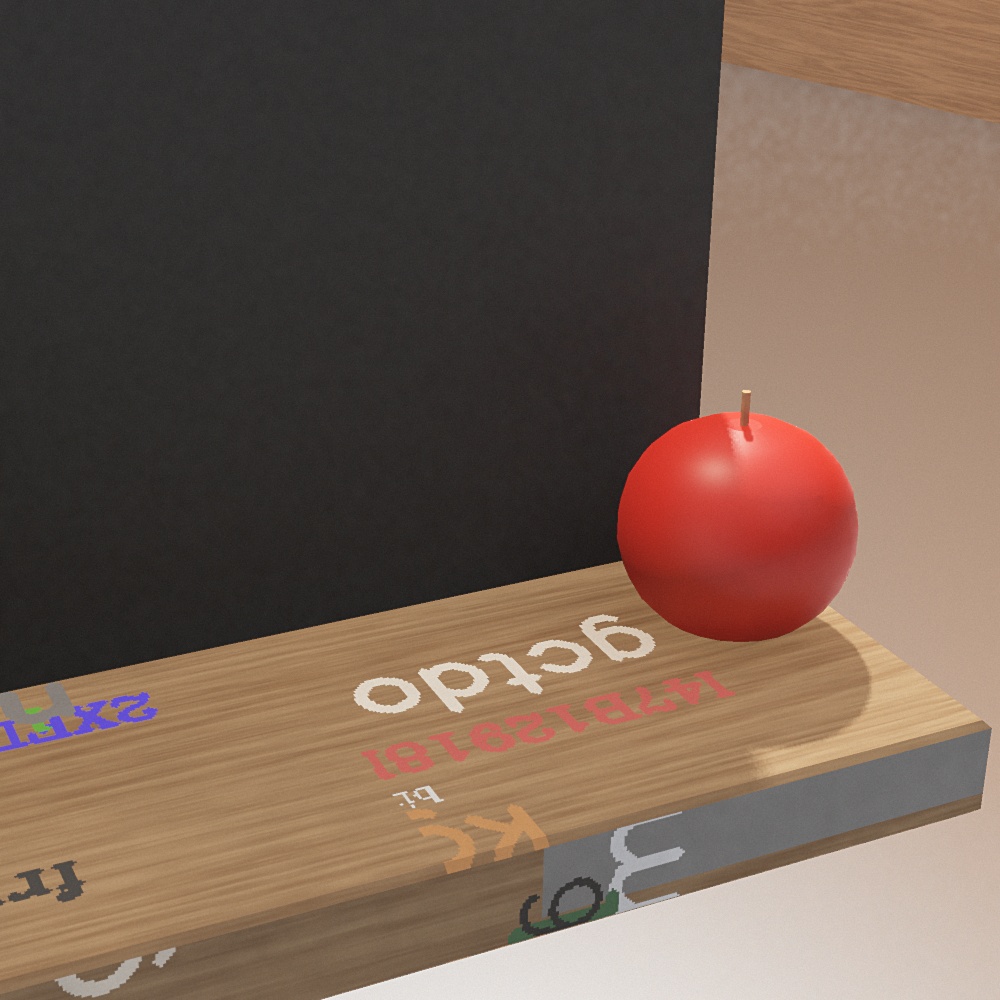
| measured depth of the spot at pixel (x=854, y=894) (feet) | 5 |
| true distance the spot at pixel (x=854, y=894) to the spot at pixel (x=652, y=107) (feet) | 3 |
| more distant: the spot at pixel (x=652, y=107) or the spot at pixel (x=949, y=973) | spot at pixel (x=949, y=973) |
